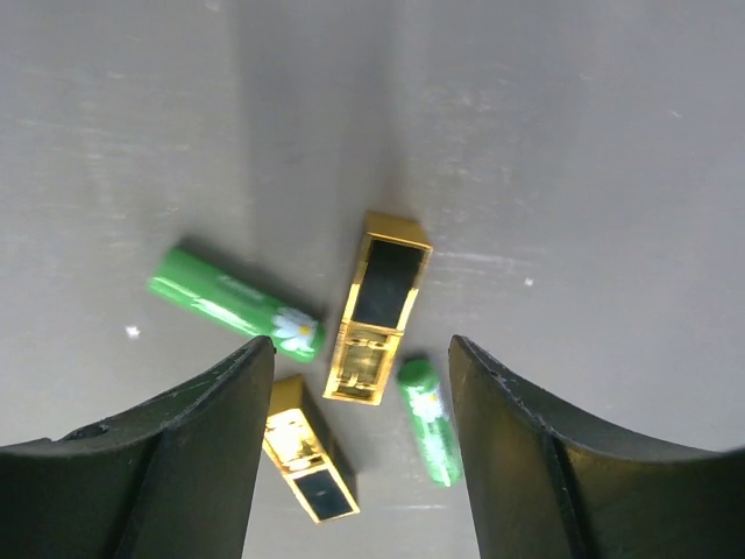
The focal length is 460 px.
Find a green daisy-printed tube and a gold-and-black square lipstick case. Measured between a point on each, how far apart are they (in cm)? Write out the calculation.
Green daisy-printed tube: pixel (184, 280), depth ≈ 16.7 cm
Gold-and-black square lipstick case: pixel (397, 249), depth ≈ 16.0 cm
Offset in the image plane ≈ 7.8 cm
Depth offset = 16.7 - 16.0 = 0.7 cm
Total distance = √(offset in the image plane² + depth offset²) = √(7.8² + 0.7²) = 7.8 cm
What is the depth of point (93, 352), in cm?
19.6
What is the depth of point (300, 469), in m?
0.206
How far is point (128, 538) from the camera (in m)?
0.063
